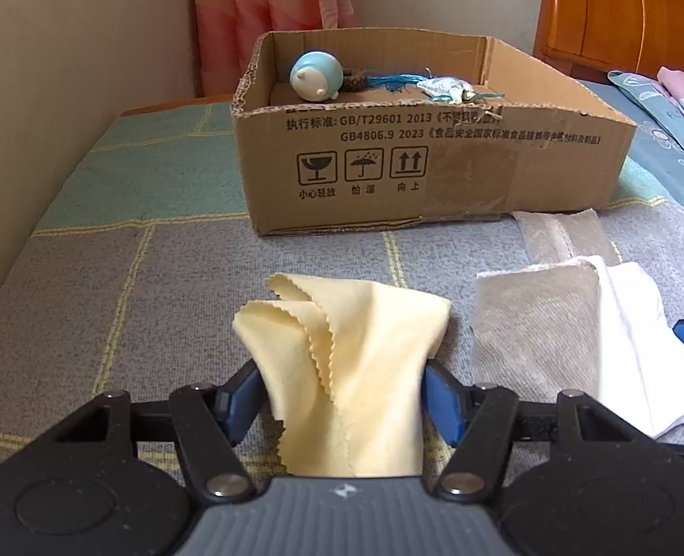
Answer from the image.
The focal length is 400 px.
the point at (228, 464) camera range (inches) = 3
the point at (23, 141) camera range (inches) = 9
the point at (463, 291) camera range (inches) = 8
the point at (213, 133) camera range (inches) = 13
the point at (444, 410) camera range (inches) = 5
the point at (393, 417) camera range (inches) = 5
